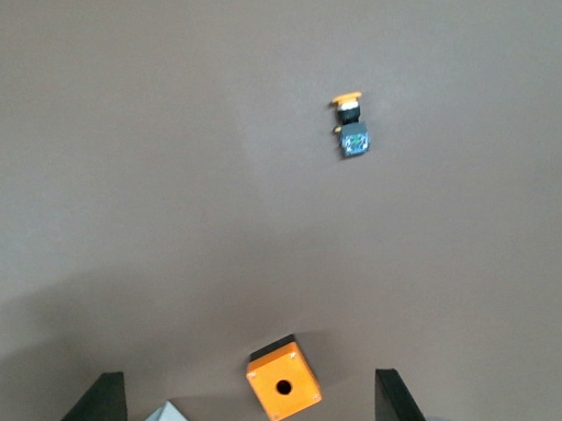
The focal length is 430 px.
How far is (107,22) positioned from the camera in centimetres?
56.7

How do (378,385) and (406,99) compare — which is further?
(406,99)

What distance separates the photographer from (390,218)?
58.9 cm

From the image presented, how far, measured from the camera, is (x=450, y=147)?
57.9cm

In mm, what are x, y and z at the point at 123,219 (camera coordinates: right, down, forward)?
(-221, 13, 592)

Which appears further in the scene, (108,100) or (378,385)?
(108,100)

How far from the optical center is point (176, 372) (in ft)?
2.007

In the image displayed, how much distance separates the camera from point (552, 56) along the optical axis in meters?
0.566

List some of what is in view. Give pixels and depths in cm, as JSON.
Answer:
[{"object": "yellow-orange-capped button", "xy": [349, 124], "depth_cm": 54.9}]

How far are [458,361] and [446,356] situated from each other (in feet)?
0.063

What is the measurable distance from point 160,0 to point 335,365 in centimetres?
55.8

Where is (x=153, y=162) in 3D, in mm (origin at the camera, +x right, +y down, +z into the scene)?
(-176, -65, 584)

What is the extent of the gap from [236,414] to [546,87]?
0.631 meters

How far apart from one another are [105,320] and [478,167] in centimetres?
56.7

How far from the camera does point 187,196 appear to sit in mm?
588

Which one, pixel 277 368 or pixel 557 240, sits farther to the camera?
pixel 557 240

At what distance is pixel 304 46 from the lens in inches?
22.32

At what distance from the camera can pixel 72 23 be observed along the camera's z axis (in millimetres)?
567
